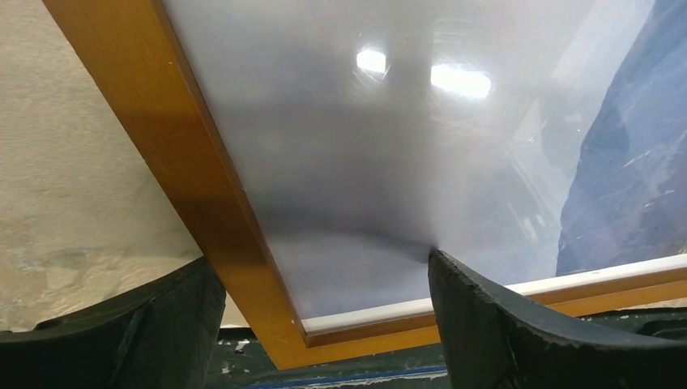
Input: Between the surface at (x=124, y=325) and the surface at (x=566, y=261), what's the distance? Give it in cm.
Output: 18.3 centimeters or so.
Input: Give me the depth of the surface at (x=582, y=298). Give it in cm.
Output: Roughly 17.8 centimeters.
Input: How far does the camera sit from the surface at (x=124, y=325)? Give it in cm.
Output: Its depth is about 7.4 centimeters.
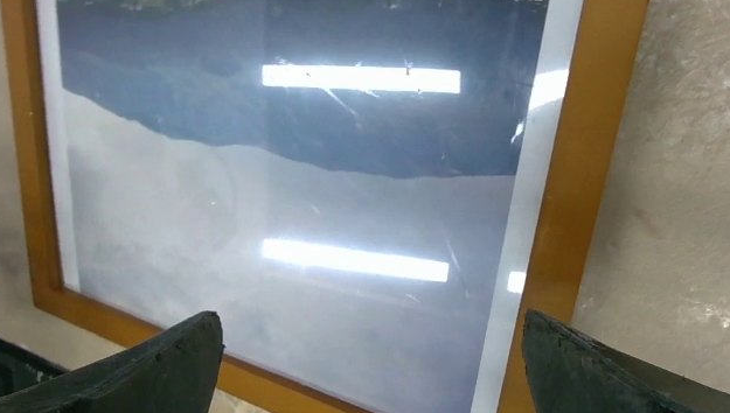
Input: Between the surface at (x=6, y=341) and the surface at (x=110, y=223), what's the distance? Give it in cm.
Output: 21.4 centimeters or so.
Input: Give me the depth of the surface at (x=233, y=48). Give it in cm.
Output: Roughly 24.2 centimeters.
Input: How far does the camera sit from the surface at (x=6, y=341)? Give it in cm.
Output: Its depth is about 42.1 centimeters.
